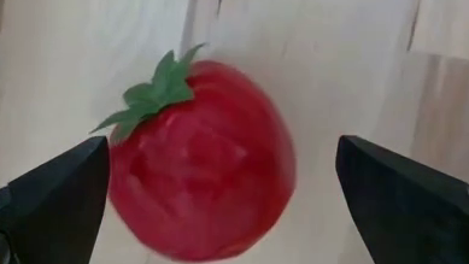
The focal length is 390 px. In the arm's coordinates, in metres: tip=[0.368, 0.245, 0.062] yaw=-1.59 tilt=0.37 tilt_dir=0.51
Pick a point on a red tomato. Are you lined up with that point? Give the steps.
Red tomato: at (203, 163)
Where the gripper would land: (224, 154)
Offset right in the image: about -0.006 m
Offset up in the image: about -0.003 m
Image right, in the arm's axes = (cos(yaw), sin(yaw)) = (cos(-1.59), sin(-1.59)) = (-0.019, -1.000)
Image up, in the arm's axes = (-sin(yaw), cos(yaw)) = (1.000, -0.019)
Move = offset right * image right + offset up * image up = -0.006 * (-0.019, -1.000) + (-0.003) * (1.000, -0.019) = (-0.003, 0.006) m
New position = tip + move = (0.368, 0.245) + (-0.003, 0.006) = (0.365, 0.251) m
Distance to move = sqrt((-0.003)^2 + 0.006^2) = 0.007 m
Lined up (within 0.02 m)? 0.007 < 0.02, so yes
